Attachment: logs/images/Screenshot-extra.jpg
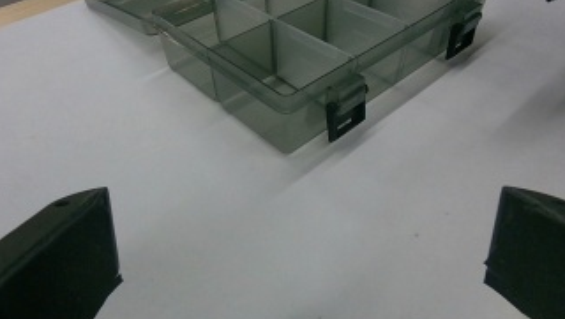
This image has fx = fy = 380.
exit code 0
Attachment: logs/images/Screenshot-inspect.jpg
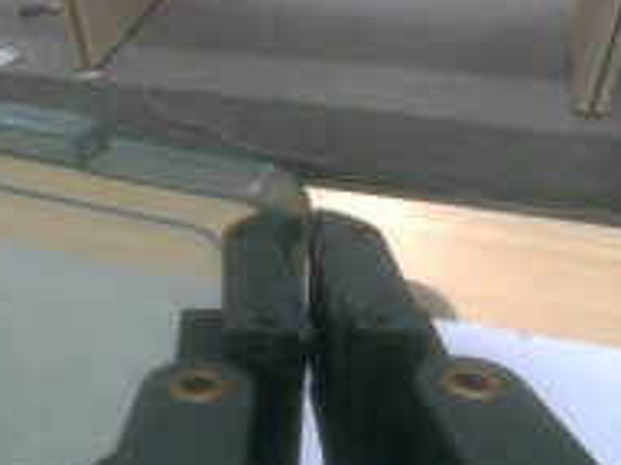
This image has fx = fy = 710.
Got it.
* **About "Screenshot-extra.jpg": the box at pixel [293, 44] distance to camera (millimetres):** 232
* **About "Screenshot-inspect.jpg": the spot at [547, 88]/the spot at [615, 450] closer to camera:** spot at [615, 450]
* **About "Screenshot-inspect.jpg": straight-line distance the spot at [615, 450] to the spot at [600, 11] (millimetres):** 1502
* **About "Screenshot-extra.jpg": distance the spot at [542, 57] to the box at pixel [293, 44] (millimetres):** 189
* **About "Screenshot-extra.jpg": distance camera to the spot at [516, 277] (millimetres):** 74
